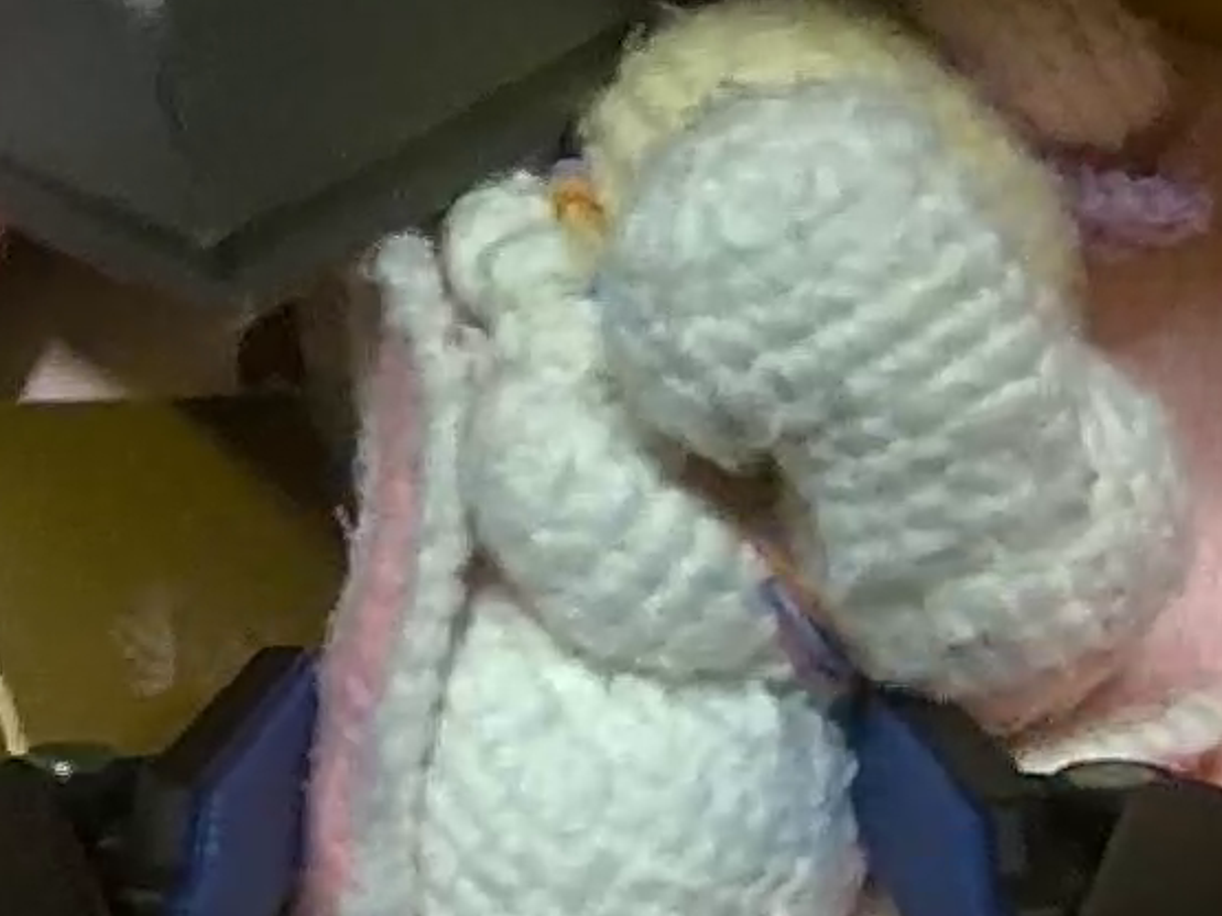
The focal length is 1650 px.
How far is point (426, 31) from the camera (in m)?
0.145
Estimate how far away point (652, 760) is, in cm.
12.5
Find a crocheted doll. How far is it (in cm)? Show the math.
Location: (743, 408)
Opposite edges: (361, 512), (1159, 607)
Span in the image = sqrt((1159 - 361)**2 + (607 - 512)**2) = 804 px
Actual span ~ 6.6 cm
Depth = focal length * actual span / span in the image = 1650 * 6.6 / 804 = 13.5 cm
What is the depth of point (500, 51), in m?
0.152
